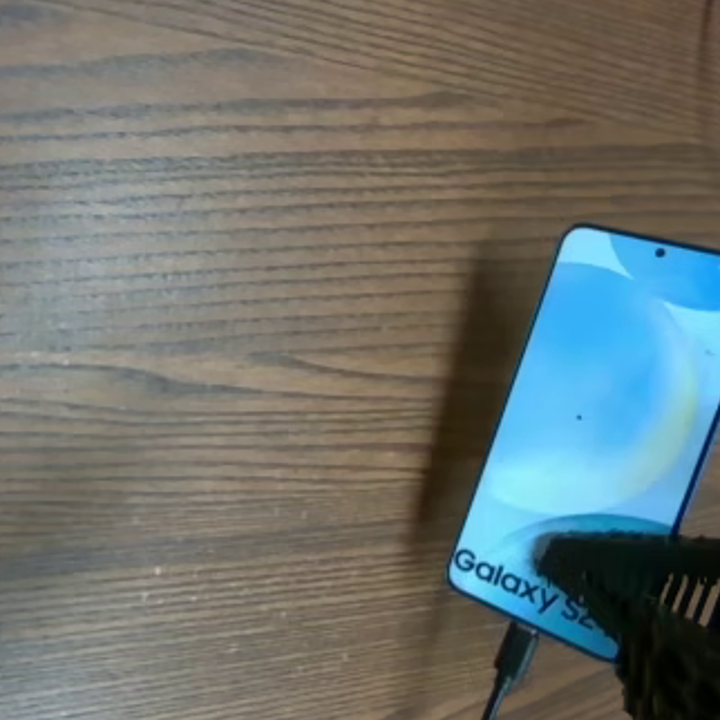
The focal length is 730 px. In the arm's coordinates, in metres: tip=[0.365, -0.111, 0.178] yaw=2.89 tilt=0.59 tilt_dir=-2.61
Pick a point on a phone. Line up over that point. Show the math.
Phone: pixel (654, 302)
Going straight down, the gripper lands at: (63, 451)
Offset right in the image ≈ 0.203 m
Offset up in the image ≈ 0.058 m
Image right, in the arm's axes = (cos(yaw), sin(yaw)) = (cos(2.89), sin(2.89)) = (-0.969, 0.249)
Image up, in the arm's axes = (-sin(yaw), cos(yaw)) = (-0.249, -0.969)
Move = offset right × image right + offset up × image up = 0.203 × (-0.969, 0.249) + 0.058 × (-0.249, -0.969) = (-0.211, -0.006) m
Goal = tip + move = (0.365, -0.111) + (-0.211, -0.006) = (0.154, -0.117) m
Distance to move = √((-0.211)² + (-0.006)²) = 0.211 m
Already lined up (within 0.02 m)? 0.211 ≥ 0.02, so no
